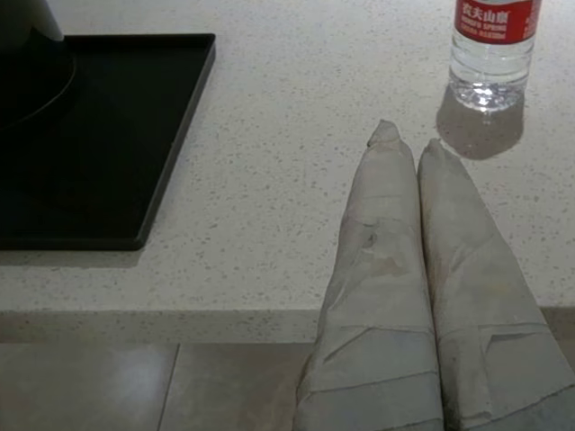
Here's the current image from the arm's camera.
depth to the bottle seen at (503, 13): 14.9 inches
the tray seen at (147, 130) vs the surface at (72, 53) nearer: the tray seen at (147, 130)
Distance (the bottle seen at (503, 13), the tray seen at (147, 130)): 10.8 inches
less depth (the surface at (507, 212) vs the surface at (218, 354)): the surface at (507, 212)
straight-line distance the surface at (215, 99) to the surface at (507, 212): 9.9 inches
